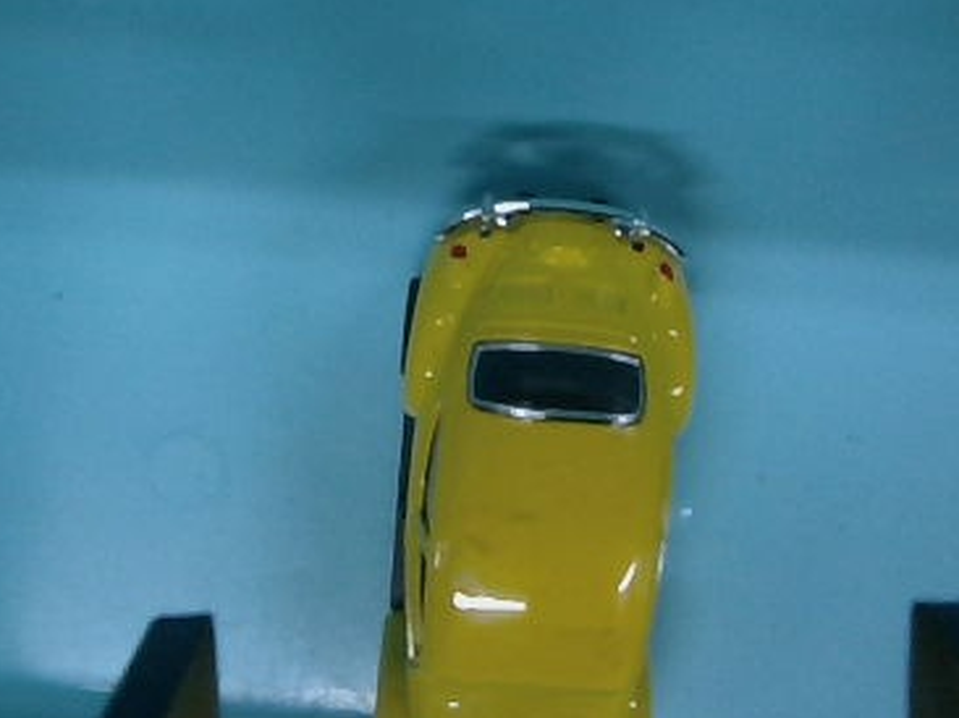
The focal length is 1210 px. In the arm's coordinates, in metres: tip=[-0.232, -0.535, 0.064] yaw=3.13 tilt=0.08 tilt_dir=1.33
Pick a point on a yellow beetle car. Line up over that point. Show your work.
Yellow beetle car: pixel (538, 533)
Where the gripper would land: (550, 570)
Offset right in the image ≈ -0.001 m
Offset up in the image ≈ 0.006 m
Image right, in the arm's axes = (cos(yaw), sin(yaw)) = (cos(3.13), sin(3.13)) = (-1.000, 0.012)
Image up, in the arm's axes = (-sin(yaw), cos(yaw)) = (-0.012, -1.000)
Move = offset right * image right + offset up * image up = -0.001 * (-1.000, 0.012) + 0.006 * (-0.012, -1.000) = (0.001, -0.006) m
Target = tip + move = (-0.232, -0.535) + (0.001, -0.006) = (-0.231, -0.541) m
Distance to move = sqrt(0.001^2 + (-0.006)^2) = 0.006 m
Lined up already (within 0.02 m)? 0.006 < 0.02, so yes
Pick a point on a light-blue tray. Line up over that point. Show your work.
Light-blue tray: pixel (98, 362)
Where the gripper would land: (550, 570)
Offset right in the image ≈ -0.078 m
Offset up in the image ≈ 0.023 m
Image right, in the arm's axes = (cos(yaw), sin(yaw)) = (cos(3.13), sin(3.13)) = (-1.000, 0.012)
Image up, in the arm's axes = (-sin(yaw), cos(yaw)) = (-0.012, -1.000)
Move = offset right * image right + offset up * image up = -0.078 * (-1.000, 0.012) + 0.023 * (-0.012, -1.000) = (0.078, -0.024) m
Target = tip + move = (-0.232, -0.535) + (0.078, -0.024) = (-0.154, -0.559) m
Distance to move = sqrt(0.078^2 + (-0.024)^2) = 0.082 m
Lined up already (within 0.02 m)? 0.082 >= 0.02, so no
